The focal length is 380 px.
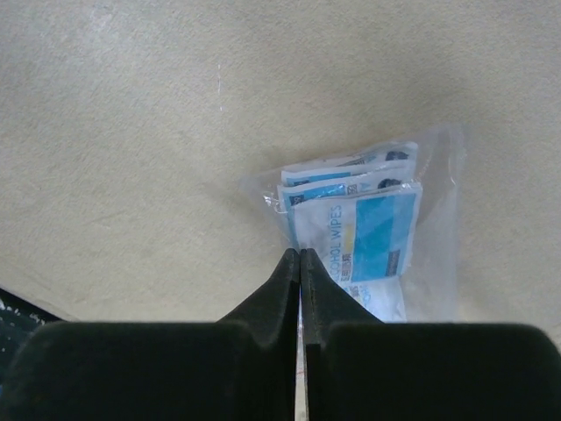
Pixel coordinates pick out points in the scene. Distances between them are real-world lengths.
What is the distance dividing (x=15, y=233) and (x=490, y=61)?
20.4 centimetres

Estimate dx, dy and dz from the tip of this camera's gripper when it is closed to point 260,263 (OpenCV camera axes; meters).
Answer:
(-0.017, 0.007, 0.029)

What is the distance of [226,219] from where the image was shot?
0.17 metres

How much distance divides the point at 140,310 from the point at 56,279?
41mm

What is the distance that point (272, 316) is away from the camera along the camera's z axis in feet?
0.27

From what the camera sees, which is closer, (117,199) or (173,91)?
(173,91)

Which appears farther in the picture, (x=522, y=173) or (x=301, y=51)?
(x=522, y=173)

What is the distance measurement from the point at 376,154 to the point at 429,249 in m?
0.06

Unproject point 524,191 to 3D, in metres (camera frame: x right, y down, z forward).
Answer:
(0.106, -0.008, 0.158)

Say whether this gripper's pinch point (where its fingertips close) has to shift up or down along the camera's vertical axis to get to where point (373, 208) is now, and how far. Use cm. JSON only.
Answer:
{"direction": "up", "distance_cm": 1.9}

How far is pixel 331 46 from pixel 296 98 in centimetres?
2.2

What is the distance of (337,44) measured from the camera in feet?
0.43

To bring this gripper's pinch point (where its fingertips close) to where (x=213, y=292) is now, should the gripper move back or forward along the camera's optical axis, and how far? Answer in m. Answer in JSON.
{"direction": "forward", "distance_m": 0.039}

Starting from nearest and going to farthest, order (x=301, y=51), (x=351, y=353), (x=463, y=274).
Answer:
(x=351, y=353), (x=301, y=51), (x=463, y=274)

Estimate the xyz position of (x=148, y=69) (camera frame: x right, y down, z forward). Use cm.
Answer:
(-4.6, -4.9, 13.6)

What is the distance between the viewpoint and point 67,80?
0.452ft

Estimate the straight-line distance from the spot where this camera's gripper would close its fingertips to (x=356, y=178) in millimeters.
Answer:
38

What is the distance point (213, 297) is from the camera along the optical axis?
19.0cm

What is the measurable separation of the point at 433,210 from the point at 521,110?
52mm

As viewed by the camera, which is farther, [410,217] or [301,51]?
[410,217]

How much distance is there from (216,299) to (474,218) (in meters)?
0.13

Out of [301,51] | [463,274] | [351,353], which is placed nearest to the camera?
[351,353]

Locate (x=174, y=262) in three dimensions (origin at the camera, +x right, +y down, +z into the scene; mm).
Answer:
(-48, 24, 179)

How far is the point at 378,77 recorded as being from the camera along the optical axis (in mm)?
135

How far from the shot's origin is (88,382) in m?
0.03

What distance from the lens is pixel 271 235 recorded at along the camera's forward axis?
0.560 feet

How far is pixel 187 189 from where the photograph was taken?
16.0 centimetres
